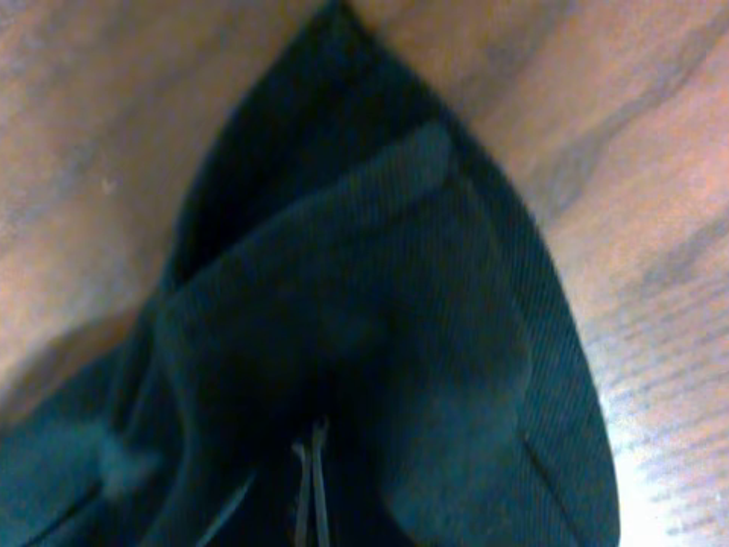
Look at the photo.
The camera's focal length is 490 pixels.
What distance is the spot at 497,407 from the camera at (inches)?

3.4

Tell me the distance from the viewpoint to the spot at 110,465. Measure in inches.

3.6

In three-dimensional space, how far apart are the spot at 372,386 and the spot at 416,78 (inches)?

2.0

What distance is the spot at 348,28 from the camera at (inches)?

2.8

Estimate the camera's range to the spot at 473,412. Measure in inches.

3.4

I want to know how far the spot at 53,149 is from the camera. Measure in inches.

3.0

